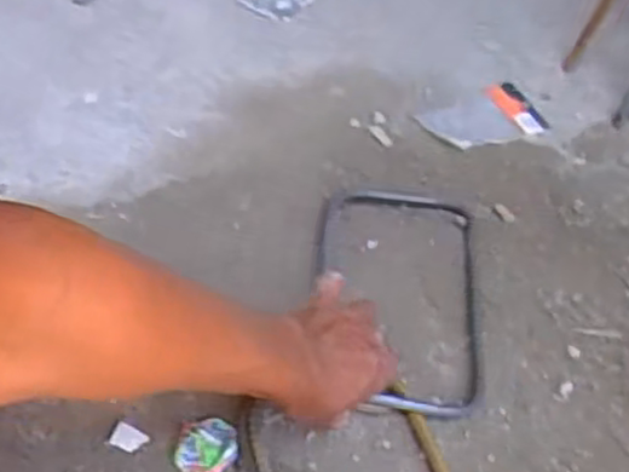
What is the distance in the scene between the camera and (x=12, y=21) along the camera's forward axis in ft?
3.439

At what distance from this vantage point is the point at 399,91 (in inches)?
37.51

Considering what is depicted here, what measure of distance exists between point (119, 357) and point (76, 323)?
1.43 inches

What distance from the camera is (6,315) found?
304 mm

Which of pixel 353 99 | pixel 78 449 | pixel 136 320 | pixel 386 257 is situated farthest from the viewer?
pixel 353 99

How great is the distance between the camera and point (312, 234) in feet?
2.725

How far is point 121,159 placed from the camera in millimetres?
876

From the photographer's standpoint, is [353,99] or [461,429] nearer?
[461,429]

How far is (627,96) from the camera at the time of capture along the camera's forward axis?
0.959 meters

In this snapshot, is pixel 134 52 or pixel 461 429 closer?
pixel 461 429

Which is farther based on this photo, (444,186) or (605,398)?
(444,186)

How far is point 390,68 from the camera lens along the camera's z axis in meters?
0.991

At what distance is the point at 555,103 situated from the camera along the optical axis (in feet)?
3.190

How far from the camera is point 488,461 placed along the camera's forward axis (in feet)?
2.209

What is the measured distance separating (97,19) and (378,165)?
390mm

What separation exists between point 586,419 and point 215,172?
1.367 feet

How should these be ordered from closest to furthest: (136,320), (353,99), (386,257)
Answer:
(136,320) → (386,257) → (353,99)

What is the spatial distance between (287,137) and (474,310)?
27.2cm

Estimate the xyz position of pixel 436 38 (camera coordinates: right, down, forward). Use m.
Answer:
(0.143, -0.232, 1.024)

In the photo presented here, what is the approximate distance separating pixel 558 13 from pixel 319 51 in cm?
29.5

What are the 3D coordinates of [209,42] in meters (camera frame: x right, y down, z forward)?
(-0.121, -0.222, 0.998)

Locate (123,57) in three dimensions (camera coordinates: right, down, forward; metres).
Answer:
(-0.214, -0.200, 0.968)

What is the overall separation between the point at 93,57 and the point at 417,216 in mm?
407
